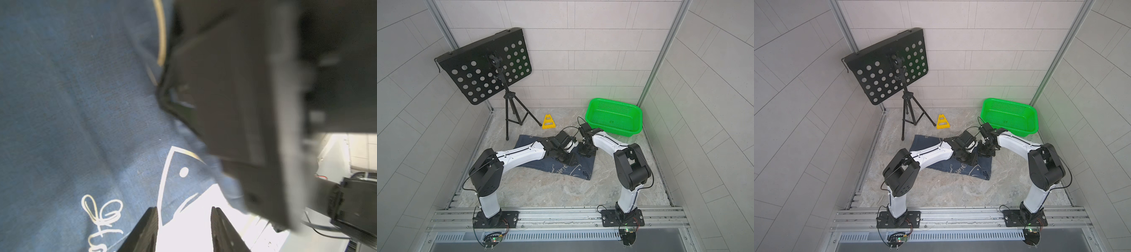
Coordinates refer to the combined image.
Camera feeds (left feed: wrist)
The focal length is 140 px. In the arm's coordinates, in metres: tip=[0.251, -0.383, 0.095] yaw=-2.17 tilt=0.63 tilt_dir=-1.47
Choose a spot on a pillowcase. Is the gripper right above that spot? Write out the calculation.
Pillowcase: at (55, 109)
Where the gripper would land: (155, 172)
Error right in the picture ~ -0.082 m
Error up in the picture ~ 0.064 m
Picture right, in the arm's axes = (cos(yaw), sin(yaw)) = (cos(-2.17), sin(-2.17)) = (-0.564, -0.826)
Picture up, in the arm's axes = (-sin(yaw), cos(yaw)) = (0.826, -0.564)
Move = error right * picture right + error up * picture up = -0.082 * (-0.564, -0.826) + 0.064 * (0.826, -0.564) = (0.099, 0.032) m
Goal = tip + move = (0.251, -0.383) + (0.099, 0.032) = (0.350, -0.351) m
Length of the move = sqrt(0.099**2 + 0.032**2) = 0.104 m
Lined up (within 0.02 m)? 0.104 >= 0.02, so no
